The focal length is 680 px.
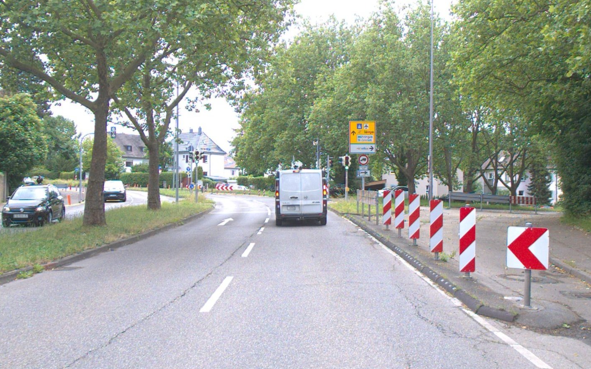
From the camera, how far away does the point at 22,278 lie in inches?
451

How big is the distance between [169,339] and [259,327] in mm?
1004

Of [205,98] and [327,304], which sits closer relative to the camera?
[327,304]

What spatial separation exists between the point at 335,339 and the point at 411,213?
912cm

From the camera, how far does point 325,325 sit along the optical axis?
739 centimetres

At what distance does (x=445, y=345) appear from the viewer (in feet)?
21.4

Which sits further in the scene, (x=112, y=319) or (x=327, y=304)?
(x=327, y=304)

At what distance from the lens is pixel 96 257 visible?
1489 cm

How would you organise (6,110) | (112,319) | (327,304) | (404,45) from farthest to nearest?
(404,45), (6,110), (327,304), (112,319)

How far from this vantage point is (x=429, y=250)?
15.1 m

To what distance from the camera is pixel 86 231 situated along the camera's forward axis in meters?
19.0

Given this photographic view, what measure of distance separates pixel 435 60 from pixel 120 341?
52.4 metres

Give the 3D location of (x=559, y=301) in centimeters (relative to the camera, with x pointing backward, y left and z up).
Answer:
(-927, -366, -155)

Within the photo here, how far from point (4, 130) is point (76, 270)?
40.9 m

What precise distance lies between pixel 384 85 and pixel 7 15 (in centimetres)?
3823

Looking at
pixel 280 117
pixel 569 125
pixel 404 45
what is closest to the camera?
pixel 569 125

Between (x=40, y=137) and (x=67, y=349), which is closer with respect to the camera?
(x=67, y=349)

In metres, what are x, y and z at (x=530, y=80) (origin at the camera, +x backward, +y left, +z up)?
(-31.02, -10.92, 4.59)

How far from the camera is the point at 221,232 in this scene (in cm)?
2172

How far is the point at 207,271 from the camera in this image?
12199mm

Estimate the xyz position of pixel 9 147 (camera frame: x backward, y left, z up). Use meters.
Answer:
(-50.37, 20.97, 2.59)

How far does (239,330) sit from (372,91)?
46.5m

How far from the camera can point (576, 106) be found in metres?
22.4
